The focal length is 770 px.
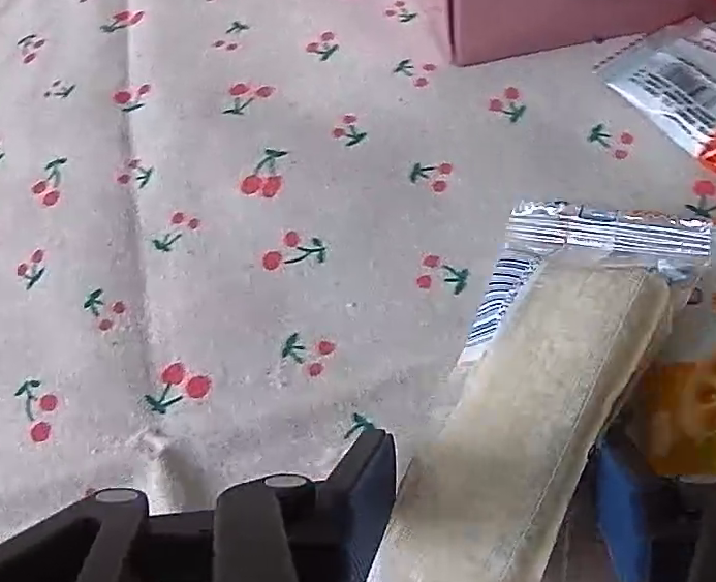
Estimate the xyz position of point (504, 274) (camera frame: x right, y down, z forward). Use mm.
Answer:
(34, -4, 177)

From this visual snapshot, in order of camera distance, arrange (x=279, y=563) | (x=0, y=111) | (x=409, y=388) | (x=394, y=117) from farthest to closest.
(x=0, y=111) → (x=394, y=117) → (x=409, y=388) → (x=279, y=563)

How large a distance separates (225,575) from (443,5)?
180 mm

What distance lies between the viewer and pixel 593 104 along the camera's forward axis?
0.713 feet

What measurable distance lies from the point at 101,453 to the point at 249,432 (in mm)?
39

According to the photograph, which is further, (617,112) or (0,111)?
(0,111)

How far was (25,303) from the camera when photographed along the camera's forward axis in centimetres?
21.1

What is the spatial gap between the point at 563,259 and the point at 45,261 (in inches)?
5.86

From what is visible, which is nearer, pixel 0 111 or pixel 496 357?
pixel 496 357

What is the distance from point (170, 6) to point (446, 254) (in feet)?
0.509

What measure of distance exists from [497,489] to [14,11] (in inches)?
11.07

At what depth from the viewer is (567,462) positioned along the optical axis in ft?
0.445

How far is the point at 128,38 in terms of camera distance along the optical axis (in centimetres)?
26.7

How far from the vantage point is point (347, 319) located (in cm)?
19.3

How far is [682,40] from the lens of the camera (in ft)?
0.696

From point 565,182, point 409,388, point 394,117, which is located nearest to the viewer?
point 409,388

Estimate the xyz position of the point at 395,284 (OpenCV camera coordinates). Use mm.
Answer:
(9, -2, 196)

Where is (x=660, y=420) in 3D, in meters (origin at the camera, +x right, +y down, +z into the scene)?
(0.066, 0.029, 0.158)

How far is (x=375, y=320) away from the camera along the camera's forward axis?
19.1cm

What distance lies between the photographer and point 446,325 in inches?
7.39

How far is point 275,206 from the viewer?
0.704ft

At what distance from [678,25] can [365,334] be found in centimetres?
13.8
